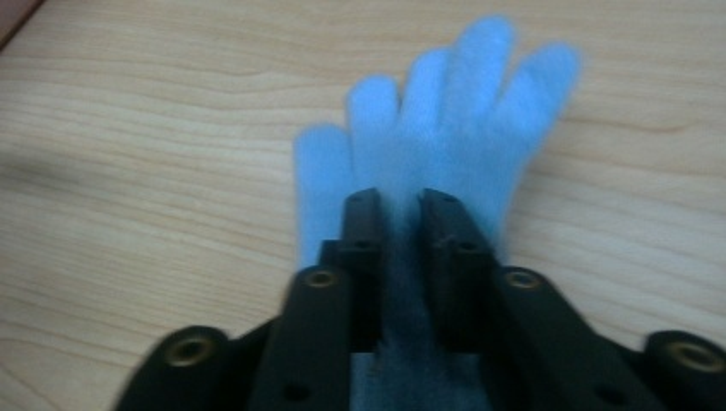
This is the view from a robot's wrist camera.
Query: Estimate the distance between the camera and the point at (134,187). (Unit: cm) No need to be exact.
Result: The point at (134,187) sits about 15 cm away.
Query: From where the camera sits, does the point at (334,307) lie nearer than the point at (255,204)? Reply YES or NO.
Result: YES
Query: Pick the nearer of the point at (65,283) and the point at (428,132).
Result: The point at (428,132) is nearer.
Query: Judge whether the point at (19,269) lies more than 30 cm away from the camera. Reply YES or NO.
Result: NO
Query: What is the distance between the camera and the point at (211,259)? (Unit: cm) No need to be exact.
Result: Close to 13 cm.
